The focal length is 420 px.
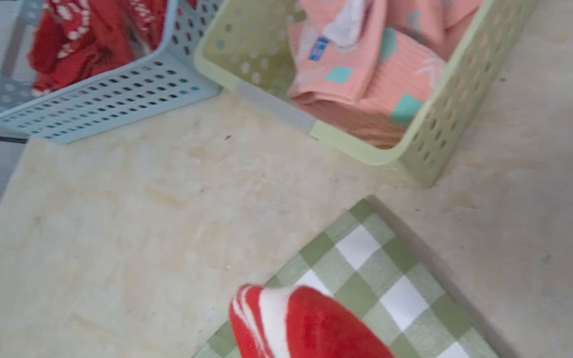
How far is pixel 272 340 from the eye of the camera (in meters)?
0.13

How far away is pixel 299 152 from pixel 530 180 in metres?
0.19

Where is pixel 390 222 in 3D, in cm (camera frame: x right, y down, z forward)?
(7.8, 3.1, 30.2)

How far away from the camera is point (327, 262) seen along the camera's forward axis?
0.976 feet

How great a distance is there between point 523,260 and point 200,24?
0.35 m

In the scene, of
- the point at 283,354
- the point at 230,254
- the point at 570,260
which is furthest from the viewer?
the point at 230,254

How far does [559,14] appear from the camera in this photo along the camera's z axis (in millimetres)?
280

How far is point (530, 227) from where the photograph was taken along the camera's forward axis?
0.25m

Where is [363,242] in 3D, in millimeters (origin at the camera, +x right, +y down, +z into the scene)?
(55, 42, 291)

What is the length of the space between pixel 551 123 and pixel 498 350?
141 millimetres

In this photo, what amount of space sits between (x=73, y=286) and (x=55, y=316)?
0.04 m

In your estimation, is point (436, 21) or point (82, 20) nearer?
point (436, 21)

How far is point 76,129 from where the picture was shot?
541mm

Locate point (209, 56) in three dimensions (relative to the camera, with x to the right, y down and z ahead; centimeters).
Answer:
(-6.0, -9.2, 35.7)

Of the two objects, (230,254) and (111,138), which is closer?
(230,254)

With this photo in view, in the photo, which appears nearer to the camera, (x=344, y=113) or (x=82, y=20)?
(x=344, y=113)

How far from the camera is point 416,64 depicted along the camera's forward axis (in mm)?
271

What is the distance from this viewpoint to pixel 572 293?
226 millimetres

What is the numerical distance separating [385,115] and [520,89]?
0.10 m

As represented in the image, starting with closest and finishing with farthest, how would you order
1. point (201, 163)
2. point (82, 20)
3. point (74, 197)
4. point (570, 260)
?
1. point (570, 260)
2. point (201, 163)
3. point (82, 20)
4. point (74, 197)

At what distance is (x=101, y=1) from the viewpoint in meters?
0.45

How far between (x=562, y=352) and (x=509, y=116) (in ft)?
0.47

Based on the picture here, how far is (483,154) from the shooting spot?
28.0 centimetres
